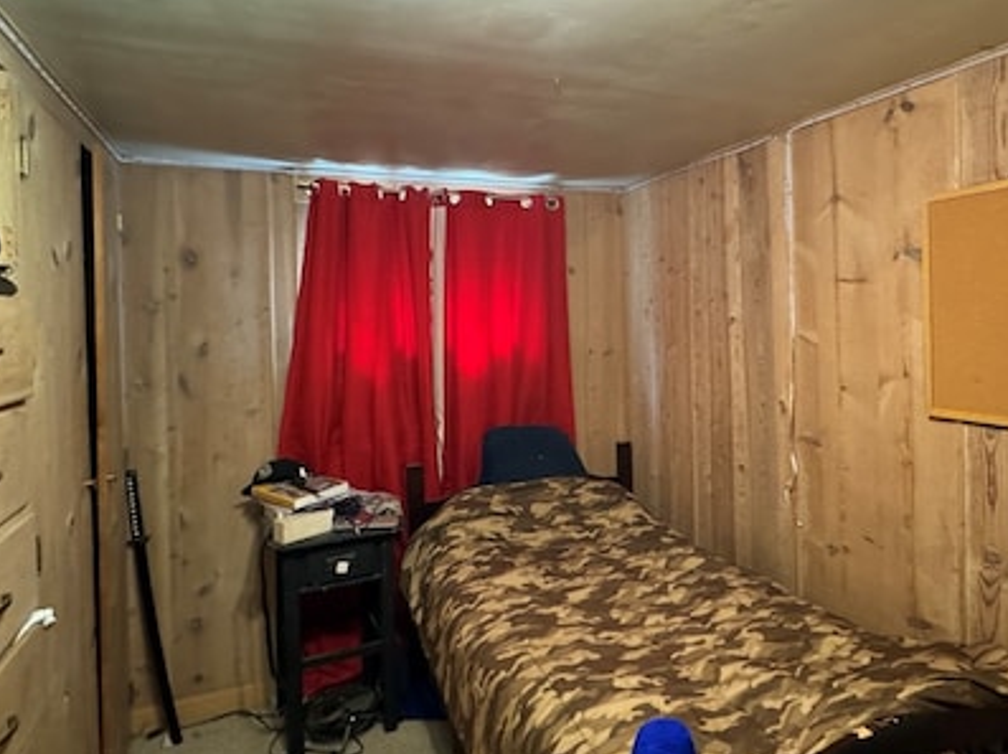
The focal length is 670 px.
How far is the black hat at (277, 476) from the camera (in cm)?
281.4
